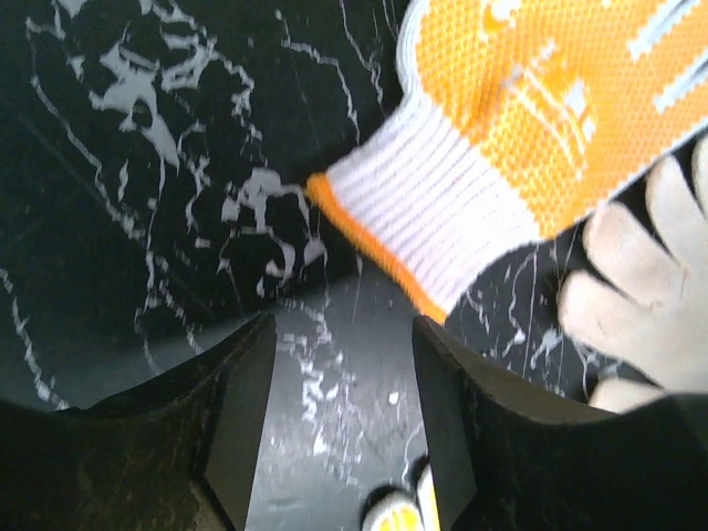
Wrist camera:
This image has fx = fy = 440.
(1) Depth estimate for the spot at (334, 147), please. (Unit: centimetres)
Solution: 16.2 centimetres
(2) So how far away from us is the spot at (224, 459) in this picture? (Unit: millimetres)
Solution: 87 millimetres
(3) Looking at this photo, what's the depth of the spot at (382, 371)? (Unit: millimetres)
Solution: 183 millimetres
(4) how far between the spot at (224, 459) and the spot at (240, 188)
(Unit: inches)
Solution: 3.8 inches
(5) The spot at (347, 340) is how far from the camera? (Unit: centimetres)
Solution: 17.6 centimetres
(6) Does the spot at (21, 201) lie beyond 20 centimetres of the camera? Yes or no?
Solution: no
